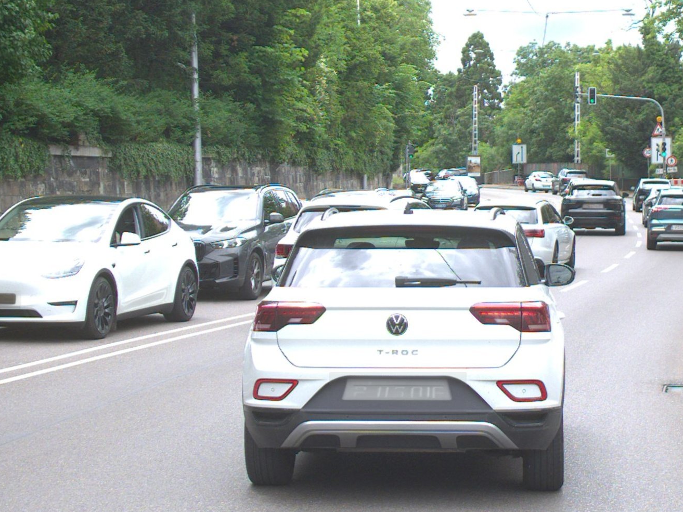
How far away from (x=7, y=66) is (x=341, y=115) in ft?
87.6

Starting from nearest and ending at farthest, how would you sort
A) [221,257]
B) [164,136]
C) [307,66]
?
[221,257], [164,136], [307,66]

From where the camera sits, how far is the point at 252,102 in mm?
47611

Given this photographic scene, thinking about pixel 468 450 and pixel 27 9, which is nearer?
pixel 468 450

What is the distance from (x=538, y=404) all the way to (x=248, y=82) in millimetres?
41329

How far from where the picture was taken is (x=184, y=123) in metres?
42.9

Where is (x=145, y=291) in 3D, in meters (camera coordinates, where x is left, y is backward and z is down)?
(2.30, -21.08, 0.42)

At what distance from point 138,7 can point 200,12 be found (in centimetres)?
355

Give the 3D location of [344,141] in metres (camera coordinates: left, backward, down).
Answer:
(-0.11, -63.04, -4.01)

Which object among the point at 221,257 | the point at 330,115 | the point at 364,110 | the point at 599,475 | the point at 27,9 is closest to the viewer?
the point at 599,475

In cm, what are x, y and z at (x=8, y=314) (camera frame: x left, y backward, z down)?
(364, -1962, 64)

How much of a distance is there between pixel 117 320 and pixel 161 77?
2175cm

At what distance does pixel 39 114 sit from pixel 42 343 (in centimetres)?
1546

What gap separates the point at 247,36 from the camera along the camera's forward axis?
47.6 metres

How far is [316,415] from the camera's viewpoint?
8.76 m

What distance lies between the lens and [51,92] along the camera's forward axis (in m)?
34.8

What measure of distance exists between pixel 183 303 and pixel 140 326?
84 cm

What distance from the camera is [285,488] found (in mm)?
9350

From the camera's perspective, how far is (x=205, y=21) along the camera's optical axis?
1753 inches

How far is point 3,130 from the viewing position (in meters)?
32.5

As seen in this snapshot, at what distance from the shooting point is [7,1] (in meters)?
31.8

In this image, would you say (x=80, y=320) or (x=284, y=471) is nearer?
(x=284, y=471)

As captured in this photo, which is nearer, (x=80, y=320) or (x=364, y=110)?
(x=80, y=320)
